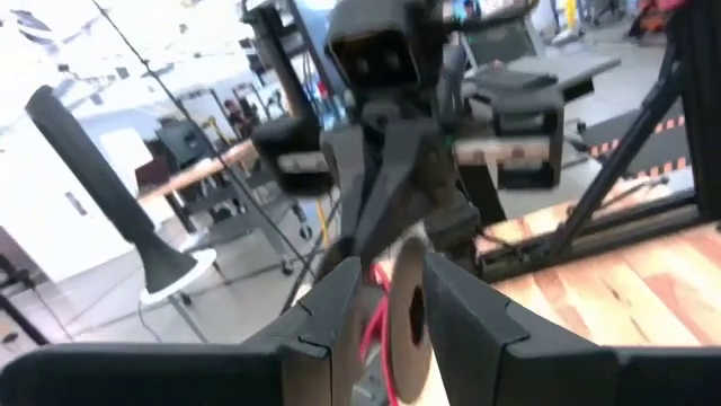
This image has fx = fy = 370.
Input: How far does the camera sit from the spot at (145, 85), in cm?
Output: Around 395.8 cm
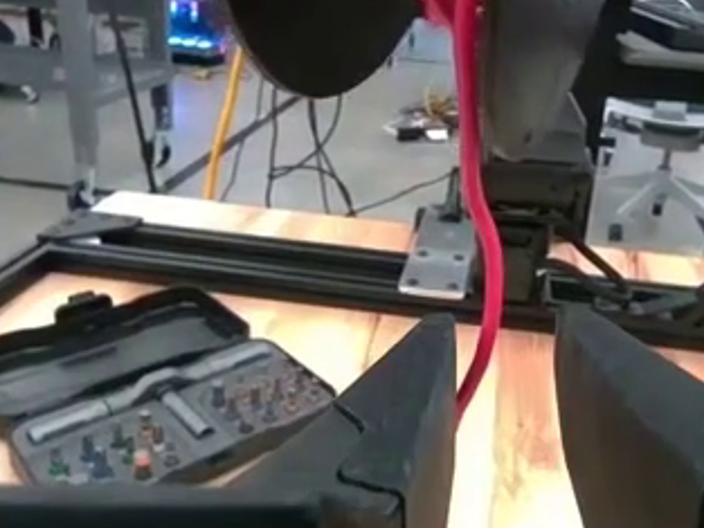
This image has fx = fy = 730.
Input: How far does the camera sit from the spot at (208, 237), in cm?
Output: Around 64.0 cm
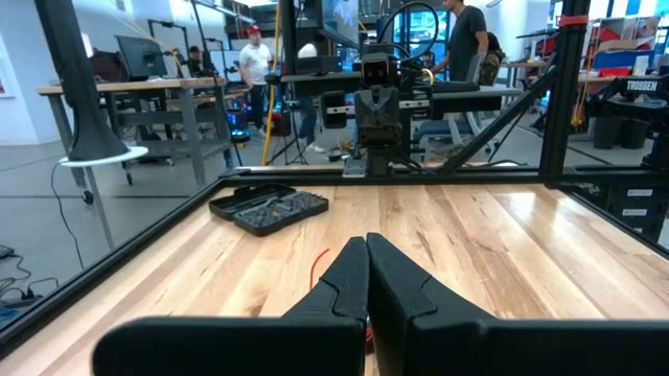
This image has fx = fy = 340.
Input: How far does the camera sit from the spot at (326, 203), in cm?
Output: Around 63.3 cm
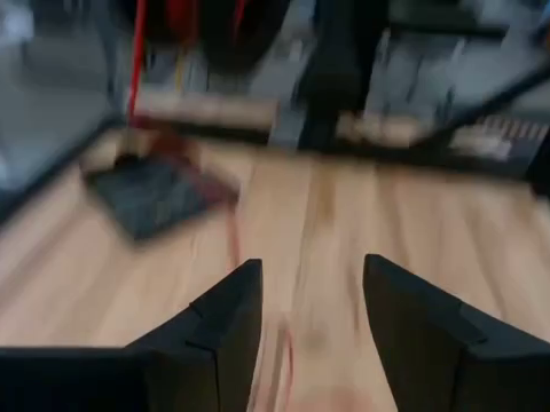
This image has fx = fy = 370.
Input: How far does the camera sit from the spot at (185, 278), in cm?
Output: Around 41.4 cm
